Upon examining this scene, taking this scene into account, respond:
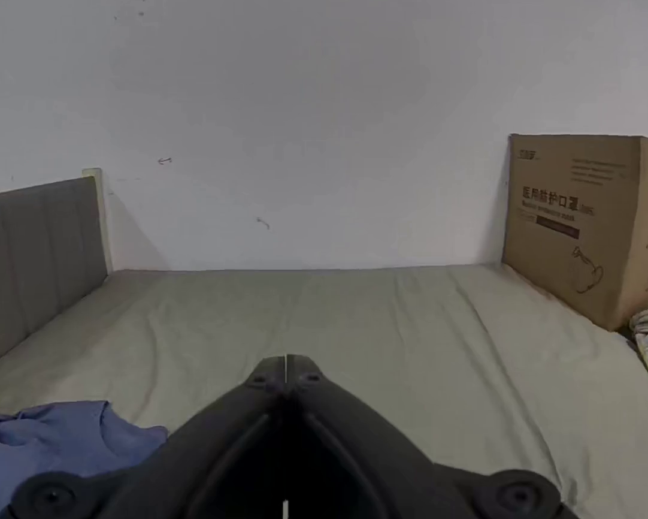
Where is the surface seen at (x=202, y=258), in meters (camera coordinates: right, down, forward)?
(-0.425, 0.002, 1.141)

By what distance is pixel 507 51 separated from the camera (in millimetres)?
1013

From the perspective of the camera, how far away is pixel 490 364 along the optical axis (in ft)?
2.07

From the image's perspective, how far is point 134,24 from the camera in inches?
33.39

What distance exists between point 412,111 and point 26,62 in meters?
1.49

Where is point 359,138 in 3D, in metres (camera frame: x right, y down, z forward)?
(0.122, -0.395, 1.076)

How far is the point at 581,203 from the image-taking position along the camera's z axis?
2.659 ft

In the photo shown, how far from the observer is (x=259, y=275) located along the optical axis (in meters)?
1.11

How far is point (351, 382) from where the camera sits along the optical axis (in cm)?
59.8

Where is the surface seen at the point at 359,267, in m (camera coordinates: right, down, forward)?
(0.125, 0.030, 1.214)

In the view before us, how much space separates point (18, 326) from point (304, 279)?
0.83 metres

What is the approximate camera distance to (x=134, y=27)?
0.85 m

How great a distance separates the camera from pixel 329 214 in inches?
45.04

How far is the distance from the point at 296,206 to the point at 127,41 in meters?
0.84

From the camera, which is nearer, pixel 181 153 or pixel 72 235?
pixel 72 235

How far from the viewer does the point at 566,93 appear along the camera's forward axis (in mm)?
1078

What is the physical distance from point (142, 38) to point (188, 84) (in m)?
0.25

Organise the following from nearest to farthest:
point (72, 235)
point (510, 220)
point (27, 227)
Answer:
point (27, 227)
point (72, 235)
point (510, 220)

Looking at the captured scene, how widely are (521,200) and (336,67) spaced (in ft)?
2.65

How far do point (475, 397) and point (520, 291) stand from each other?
56.8 cm

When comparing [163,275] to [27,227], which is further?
[163,275]

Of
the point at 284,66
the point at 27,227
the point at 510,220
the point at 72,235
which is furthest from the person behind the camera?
the point at 510,220
